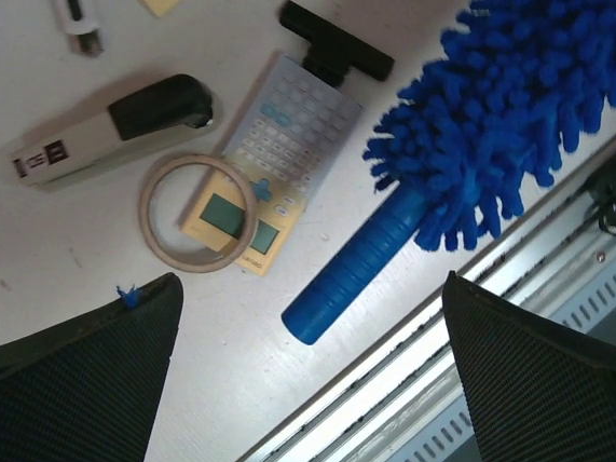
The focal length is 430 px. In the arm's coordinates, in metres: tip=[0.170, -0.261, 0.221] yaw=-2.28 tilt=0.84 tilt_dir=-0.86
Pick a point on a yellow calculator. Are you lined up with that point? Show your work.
Yellow calculator: pixel (286, 144)
Spot straight below the gripper: (273, 244)
Gap right in the picture ~ 0.010 m
Gap up in the picture ~ 0.080 m
Picture right, in the arm's axes = (cos(yaw), sin(yaw)) = (cos(-2.28), sin(-2.28)) = (-0.651, -0.759)
Picture up, in the arm's axes = (-sin(yaw), cos(yaw)) = (0.759, -0.651)
Move = gap right * picture right + gap up * picture up = 0.010 * (-0.651, -0.759) + 0.080 * (0.759, -0.651) = (0.054, -0.060) m
New position = tip + move = (0.170, -0.261) + (0.054, -0.060) = (0.224, -0.321) m
Length of the move = sqrt(0.054**2 + (-0.060)**2) = 0.081 m
Lined up (within 0.02 m)? 0.081 >= 0.02, so no
